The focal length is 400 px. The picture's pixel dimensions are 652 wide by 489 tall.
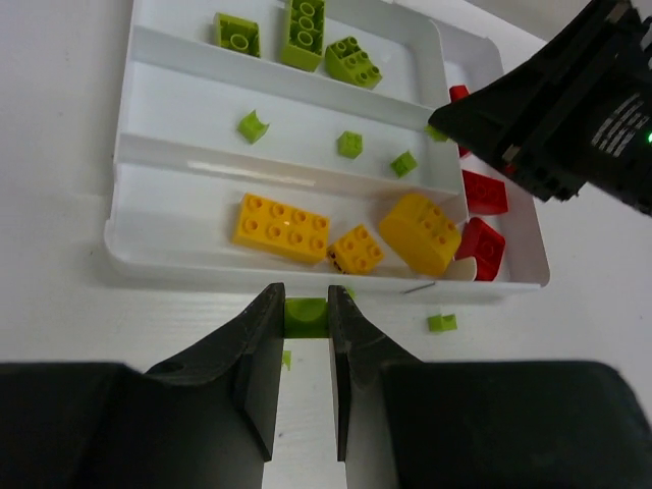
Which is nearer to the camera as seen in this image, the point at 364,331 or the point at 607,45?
the point at 364,331

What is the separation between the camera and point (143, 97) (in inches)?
10.82

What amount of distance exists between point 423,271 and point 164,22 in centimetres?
27.7

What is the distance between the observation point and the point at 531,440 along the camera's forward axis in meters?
0.030

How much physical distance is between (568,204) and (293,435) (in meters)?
0.415

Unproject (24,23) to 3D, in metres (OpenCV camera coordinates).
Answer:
(-0.196, -0.146, 0.256)

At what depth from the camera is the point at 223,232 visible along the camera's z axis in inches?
10.76

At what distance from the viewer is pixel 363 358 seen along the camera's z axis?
0.265ft

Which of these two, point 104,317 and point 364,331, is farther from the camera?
point 104,317

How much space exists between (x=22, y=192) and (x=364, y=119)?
26.0 centimetres

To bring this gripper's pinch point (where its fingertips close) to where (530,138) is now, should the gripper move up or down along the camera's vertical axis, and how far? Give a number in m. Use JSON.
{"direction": "up", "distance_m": 0.078}

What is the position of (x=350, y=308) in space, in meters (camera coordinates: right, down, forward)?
(0.007, 0.017, 0.118)

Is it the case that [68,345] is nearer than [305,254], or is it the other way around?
[68,345]

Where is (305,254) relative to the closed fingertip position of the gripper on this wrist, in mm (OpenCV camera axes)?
(-10, -14, 126)

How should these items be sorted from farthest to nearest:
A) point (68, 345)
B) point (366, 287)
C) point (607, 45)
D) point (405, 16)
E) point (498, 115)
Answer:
1. point (405, 16)
2. point (366, 287)
3. point (498, 115)
4. point (68, 345)
5. point (607, 45)

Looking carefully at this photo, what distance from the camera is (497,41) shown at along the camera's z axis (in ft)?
1.646

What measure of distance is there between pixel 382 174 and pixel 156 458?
1.067ft

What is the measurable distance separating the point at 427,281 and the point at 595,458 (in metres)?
0.265

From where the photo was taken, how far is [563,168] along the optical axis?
0.233m

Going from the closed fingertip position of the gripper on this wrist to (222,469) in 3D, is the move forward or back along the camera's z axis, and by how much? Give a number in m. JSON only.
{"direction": "back", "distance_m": 0.083}

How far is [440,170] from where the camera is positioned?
0.361 metres

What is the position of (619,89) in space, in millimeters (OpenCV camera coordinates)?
(150, -83, 202)

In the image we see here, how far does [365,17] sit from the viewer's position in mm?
375

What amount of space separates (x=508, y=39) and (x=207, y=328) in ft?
1.711

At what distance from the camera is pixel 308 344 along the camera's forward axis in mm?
281

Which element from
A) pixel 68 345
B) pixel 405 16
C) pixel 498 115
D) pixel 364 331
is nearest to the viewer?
pixel 364 331

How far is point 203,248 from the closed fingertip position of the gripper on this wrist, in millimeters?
140
